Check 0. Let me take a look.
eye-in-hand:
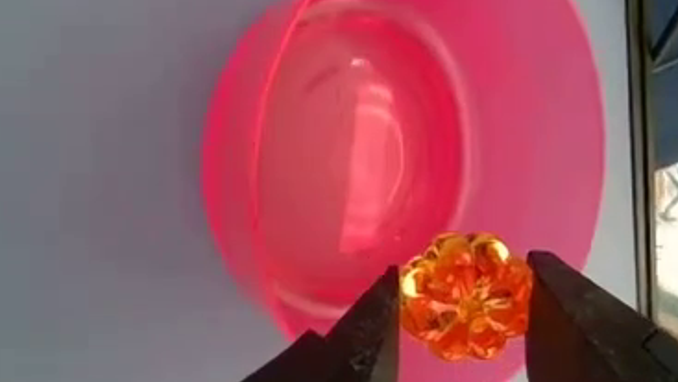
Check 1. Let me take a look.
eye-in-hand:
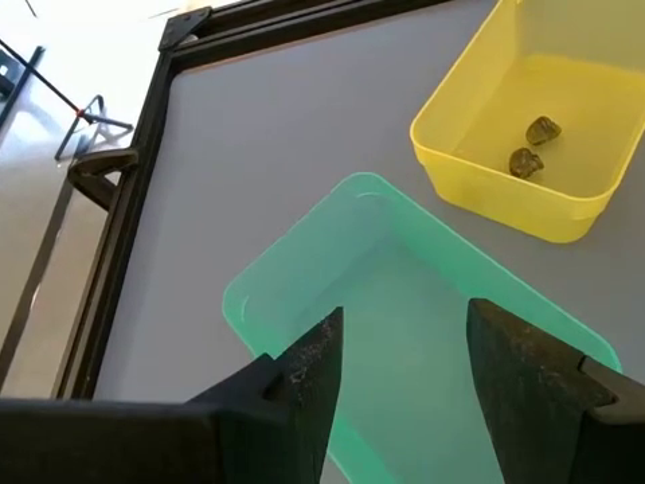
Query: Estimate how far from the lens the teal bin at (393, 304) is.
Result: 295 millimetres
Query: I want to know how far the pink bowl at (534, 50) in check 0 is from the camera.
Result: 162 millimetres
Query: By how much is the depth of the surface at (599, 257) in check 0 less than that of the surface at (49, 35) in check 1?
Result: 2437 millimetres
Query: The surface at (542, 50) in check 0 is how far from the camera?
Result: 160 millimetres
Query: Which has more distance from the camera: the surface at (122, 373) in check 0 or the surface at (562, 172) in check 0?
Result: the surface at (562, 172) in check 0
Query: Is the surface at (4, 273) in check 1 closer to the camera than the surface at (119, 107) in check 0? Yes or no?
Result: no
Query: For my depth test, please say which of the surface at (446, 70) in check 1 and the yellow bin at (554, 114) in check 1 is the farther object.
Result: the surface at (446, 70) in check 1
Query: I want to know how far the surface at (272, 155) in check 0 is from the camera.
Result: 157 millimetres
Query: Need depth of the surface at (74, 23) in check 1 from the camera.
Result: 2680 millimetres
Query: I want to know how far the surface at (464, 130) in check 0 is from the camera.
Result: 186 millimetres
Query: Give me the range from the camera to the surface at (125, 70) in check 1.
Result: 2241 millimetres
